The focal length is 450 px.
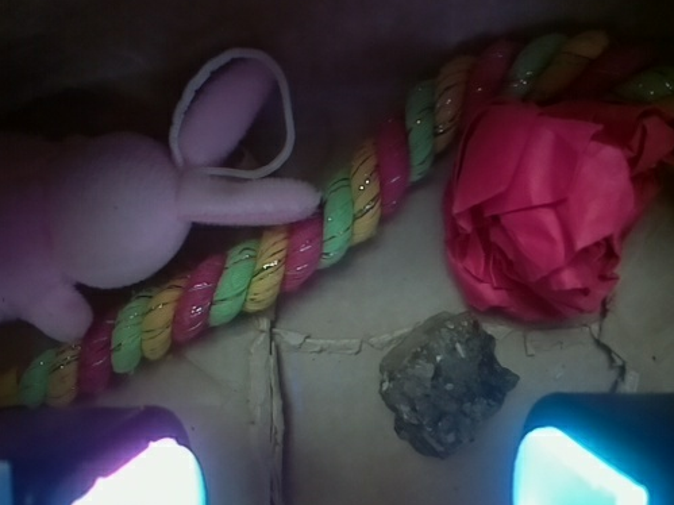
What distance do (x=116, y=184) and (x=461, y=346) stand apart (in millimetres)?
92

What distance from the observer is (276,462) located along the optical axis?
128 mm

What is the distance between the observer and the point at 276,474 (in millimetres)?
128

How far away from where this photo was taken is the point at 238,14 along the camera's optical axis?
106 mm

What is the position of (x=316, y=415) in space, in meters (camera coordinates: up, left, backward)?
(-0.049, 0.006, -0.132)

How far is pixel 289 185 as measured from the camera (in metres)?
0.107

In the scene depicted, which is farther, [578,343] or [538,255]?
[578,343]

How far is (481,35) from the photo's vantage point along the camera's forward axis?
117 mm

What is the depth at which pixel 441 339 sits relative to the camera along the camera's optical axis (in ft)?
0.381

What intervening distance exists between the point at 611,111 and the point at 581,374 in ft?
0.256

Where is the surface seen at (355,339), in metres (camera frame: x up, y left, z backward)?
(-0.026, -0.006, -0.134)

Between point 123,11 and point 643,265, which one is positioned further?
point 643,265

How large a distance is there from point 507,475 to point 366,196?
0.094 metres

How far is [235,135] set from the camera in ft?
0.363

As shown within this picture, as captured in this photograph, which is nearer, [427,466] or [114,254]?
[114,254]

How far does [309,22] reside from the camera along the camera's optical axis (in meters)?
0.111

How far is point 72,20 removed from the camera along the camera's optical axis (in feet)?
0.307

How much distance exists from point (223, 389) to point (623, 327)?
0.405ft

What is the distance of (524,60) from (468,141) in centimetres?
3.1

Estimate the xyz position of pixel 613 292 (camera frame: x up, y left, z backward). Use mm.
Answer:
(-12, -84, -131)

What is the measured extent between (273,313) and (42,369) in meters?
0.067
